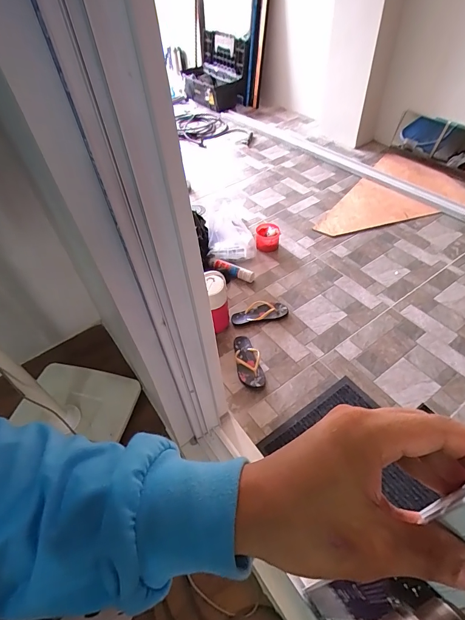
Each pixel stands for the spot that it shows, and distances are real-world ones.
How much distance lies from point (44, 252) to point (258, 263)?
971mm

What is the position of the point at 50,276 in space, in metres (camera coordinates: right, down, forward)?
(-0.600, -0.109, 1.146)

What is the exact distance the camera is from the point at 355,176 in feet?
7.876

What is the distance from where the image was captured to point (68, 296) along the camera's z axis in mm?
1220

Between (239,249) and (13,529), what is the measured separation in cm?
162.6

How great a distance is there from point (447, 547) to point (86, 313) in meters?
1.309

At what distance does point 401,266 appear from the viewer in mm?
1667

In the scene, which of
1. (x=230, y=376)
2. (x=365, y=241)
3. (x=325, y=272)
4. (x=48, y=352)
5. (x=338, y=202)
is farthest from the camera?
(x=338, y=202)

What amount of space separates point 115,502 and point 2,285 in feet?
4.080

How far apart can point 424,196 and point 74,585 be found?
253.3 centimetres

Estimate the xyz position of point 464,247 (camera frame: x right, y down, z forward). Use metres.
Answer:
(1.167, -0.316, 1.744)

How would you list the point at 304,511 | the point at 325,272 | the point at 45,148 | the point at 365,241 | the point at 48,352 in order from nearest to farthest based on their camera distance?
the point at 304,511 → the point at 45,148 → the point at 48,352 → the point at 325,272 → the point at 365,241

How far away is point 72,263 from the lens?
3.593 ft

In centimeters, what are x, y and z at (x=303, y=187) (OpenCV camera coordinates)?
(48.8, -84.2, 237.6)

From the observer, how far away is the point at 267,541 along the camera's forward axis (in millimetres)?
166

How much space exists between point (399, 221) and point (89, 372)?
5.778ft

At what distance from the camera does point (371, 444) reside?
172mm

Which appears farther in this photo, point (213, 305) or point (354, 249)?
point (354, 249)

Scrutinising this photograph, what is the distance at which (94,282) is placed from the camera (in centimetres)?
116.7

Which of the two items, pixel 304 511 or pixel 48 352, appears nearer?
pixel 304 511

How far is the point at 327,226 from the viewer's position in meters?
1.957

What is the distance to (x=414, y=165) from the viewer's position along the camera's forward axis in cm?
239.2
